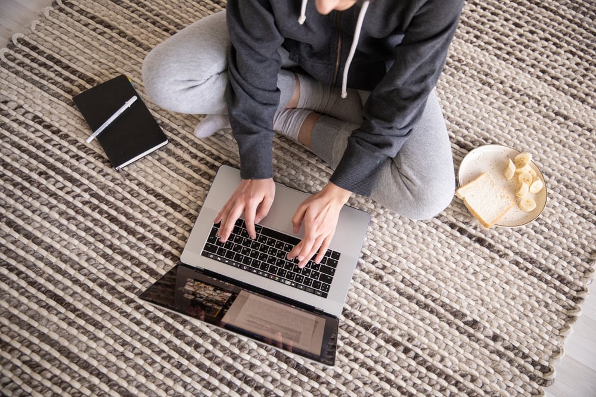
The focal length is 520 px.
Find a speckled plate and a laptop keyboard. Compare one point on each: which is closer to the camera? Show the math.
Speckled plate: pixel (496, 171), depth ~ 122.0 cm
Laptop keyboard: pixel (271, 257), depth ~ 108.8 cm
Compare the depths: 108.8 < 122.0
Closer to the camera: laptop keyboard
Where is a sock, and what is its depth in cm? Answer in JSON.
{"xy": [329, 100], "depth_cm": 117.1}
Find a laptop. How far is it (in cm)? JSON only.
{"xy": [264, 276], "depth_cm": 107.7}
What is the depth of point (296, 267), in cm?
108.4
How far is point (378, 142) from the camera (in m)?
1.01
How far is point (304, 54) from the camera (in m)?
1.04
